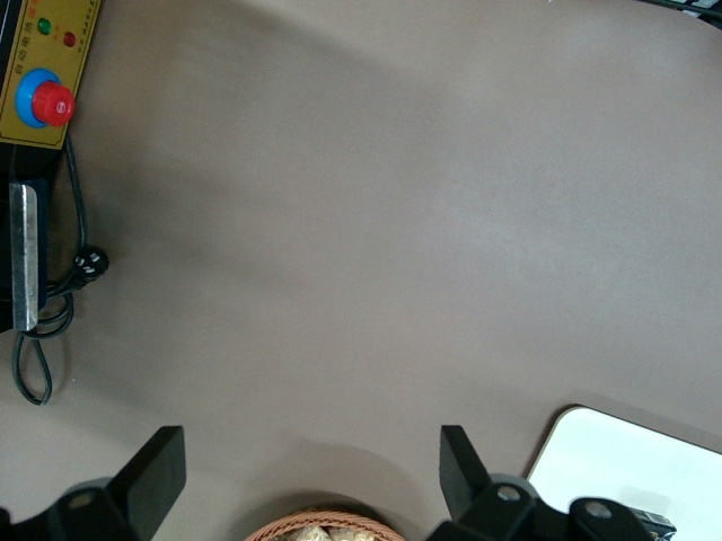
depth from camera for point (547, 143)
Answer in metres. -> approximately 0.488 m
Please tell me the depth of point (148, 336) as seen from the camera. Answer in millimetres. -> approximately 536 mm
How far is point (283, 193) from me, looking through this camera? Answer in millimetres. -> approximately 502 mm
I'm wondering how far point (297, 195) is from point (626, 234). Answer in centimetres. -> approximately 38.4 cm
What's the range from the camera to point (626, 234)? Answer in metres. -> approximately 0.504 m
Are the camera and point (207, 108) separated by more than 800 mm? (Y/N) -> N
